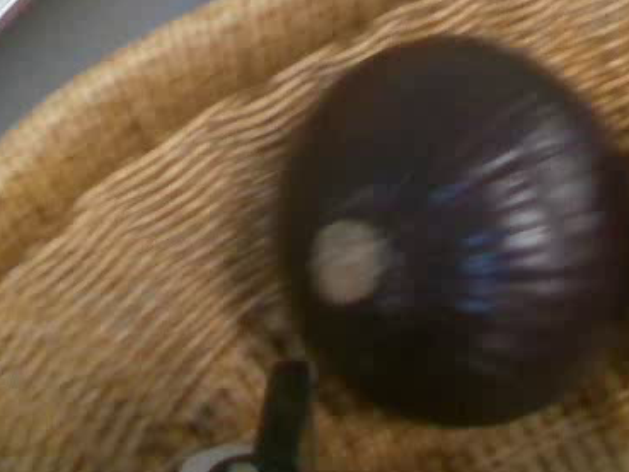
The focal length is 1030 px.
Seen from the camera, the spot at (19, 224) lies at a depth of 21.0cm.
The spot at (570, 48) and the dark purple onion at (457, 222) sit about 8.8cm from each other.
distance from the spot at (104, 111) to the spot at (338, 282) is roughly 5.9cm
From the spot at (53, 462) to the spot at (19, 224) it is 5.9cm.
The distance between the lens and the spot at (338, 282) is 19.0cm.
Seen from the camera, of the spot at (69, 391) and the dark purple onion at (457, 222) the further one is the spot at (69, 391).
